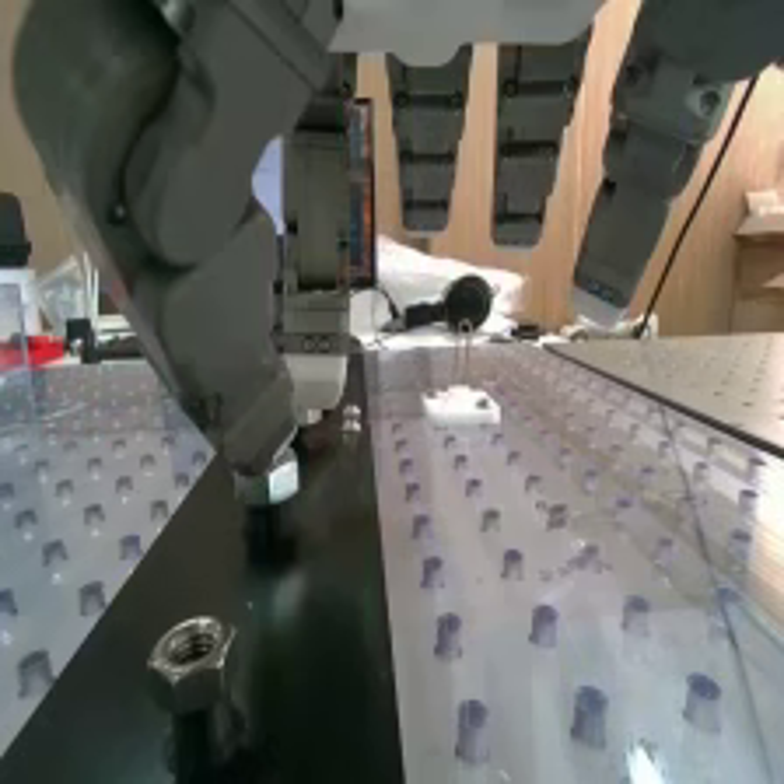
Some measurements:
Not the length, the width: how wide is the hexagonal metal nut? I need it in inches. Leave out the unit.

0.5

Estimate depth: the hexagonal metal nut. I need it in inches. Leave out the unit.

3.0

